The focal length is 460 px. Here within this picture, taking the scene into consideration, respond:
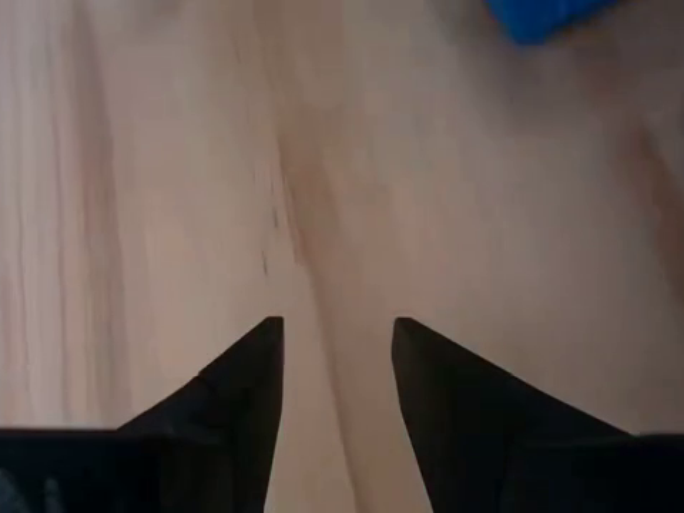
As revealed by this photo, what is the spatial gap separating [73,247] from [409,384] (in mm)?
250

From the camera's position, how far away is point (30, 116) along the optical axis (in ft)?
1.014

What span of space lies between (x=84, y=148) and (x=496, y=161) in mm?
245

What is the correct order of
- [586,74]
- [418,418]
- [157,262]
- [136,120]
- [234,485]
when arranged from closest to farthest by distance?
[234,485] → [418,418] → [586,74] → [157,262] → [136,120]

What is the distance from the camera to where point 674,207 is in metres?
0.163

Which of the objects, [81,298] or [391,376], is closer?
[391,376]

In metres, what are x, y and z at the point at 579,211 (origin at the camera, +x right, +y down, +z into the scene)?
(0.085, -0.016, 0.173)

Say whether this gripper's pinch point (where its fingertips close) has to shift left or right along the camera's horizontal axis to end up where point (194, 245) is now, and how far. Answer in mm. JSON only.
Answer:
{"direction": "left", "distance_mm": 77}

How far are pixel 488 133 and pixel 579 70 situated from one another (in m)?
0.038

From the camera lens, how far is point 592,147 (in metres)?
0.175

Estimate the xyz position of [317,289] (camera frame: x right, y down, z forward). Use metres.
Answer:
(-0.012, 0.015, 0.205)

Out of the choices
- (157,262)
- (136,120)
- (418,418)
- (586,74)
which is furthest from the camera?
(136,120)

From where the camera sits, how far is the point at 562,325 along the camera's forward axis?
0.553 feet

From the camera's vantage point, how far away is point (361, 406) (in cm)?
18.8

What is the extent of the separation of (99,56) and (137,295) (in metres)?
0.169

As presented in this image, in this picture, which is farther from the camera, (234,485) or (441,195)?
(441,195)

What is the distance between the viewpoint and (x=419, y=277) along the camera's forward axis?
19.0 centimetres

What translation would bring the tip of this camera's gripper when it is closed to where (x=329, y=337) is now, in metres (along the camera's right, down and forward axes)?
(-0.006, 0.015, 0.089)

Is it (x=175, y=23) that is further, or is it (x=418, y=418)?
(x=175, y=23)

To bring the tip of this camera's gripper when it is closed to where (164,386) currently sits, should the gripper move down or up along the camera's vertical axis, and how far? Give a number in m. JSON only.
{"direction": "down", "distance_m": 0.046}

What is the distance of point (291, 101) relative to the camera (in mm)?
227

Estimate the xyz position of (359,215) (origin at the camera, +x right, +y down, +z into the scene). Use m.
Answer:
(0.007, -0.018, 0.204)

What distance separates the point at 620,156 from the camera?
0.172 m

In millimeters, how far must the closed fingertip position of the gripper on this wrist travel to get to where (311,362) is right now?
94

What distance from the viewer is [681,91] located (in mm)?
169

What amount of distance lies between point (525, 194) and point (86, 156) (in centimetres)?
25.4

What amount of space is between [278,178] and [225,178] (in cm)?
3.2
